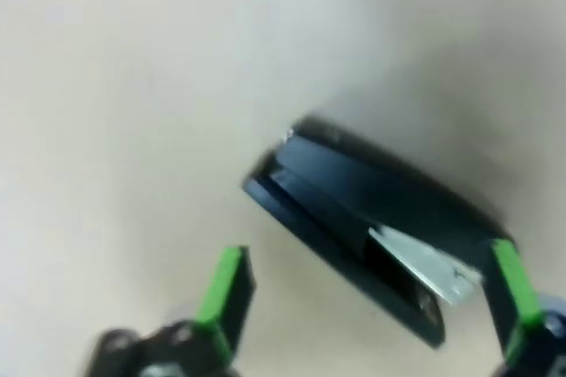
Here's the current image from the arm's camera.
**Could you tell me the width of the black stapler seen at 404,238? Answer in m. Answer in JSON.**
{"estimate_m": 0.056}

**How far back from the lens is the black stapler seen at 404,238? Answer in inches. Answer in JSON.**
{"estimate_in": 6.8}

